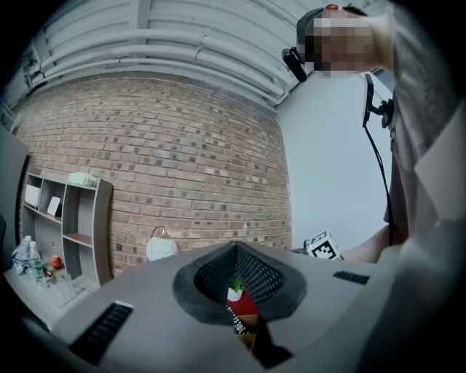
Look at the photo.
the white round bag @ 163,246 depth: 14.1 in
